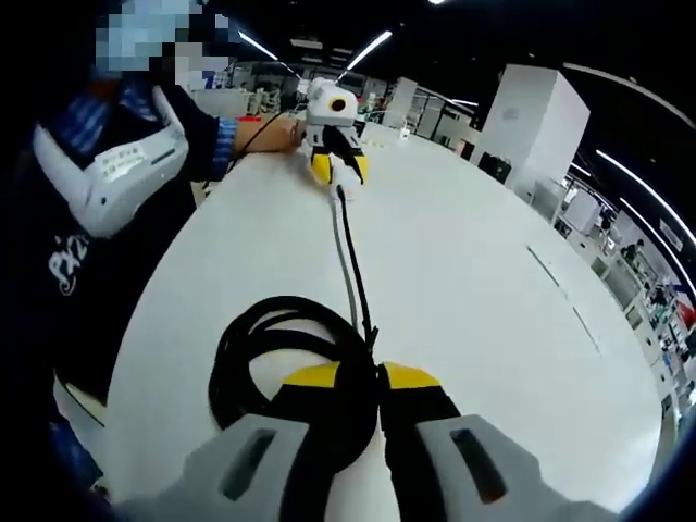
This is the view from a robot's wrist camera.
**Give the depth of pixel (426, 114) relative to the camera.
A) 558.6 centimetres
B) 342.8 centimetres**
A) 558.6 centimetres

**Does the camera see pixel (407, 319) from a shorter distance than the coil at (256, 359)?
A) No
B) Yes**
A) No

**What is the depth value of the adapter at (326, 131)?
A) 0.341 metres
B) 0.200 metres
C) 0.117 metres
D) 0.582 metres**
A) 0.341 metres

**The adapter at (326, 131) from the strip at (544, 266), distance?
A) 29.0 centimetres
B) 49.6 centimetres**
B) 49.6 centimetres

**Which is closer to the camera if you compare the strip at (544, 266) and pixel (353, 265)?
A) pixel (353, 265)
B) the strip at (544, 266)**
A) pixel (353, 265)

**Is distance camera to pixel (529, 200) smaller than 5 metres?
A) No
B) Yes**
B) Yes

